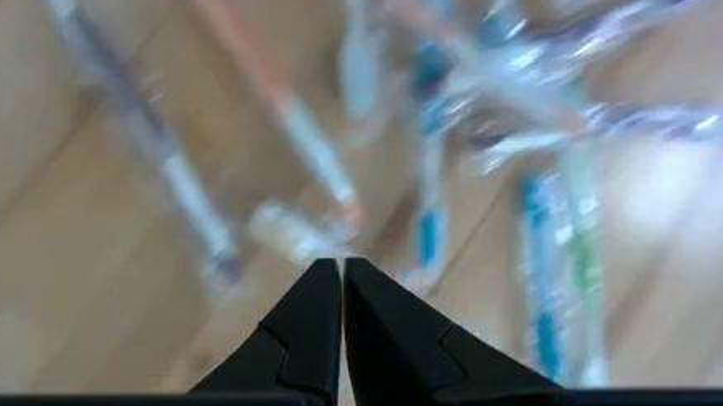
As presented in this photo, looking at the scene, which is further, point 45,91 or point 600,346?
point 600,346

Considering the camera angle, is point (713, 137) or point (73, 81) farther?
point (713, 137)

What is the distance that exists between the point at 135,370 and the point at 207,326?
0.034 metres

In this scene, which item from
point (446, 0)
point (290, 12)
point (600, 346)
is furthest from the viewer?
point (600, 346)

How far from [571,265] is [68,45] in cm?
26.5

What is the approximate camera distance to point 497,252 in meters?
0.285

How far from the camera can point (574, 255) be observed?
303 millimetres

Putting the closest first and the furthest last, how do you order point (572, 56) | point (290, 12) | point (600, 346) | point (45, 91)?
point (45, 91) → point (290, 12) → point (572, 56) → point (600, 346)

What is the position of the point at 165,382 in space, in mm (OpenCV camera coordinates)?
(-83, 76, 219)

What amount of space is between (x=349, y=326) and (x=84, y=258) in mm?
145

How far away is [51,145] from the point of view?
0.603 feet

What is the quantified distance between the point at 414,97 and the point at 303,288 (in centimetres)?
16.6

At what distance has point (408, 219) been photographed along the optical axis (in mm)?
257

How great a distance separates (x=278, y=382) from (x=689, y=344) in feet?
1.280

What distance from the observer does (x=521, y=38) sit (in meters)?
0.254

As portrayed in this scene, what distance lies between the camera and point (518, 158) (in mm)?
280

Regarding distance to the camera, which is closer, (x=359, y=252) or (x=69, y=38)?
(x=69, y=38)

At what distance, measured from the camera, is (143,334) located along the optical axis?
0.695ft

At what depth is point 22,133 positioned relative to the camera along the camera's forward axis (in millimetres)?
179

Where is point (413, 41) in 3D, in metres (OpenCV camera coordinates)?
(0.022, -0.070, 0.234)

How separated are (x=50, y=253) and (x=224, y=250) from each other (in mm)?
67

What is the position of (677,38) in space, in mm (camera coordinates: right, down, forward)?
(175, -92, 316)

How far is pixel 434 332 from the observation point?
0.075 m
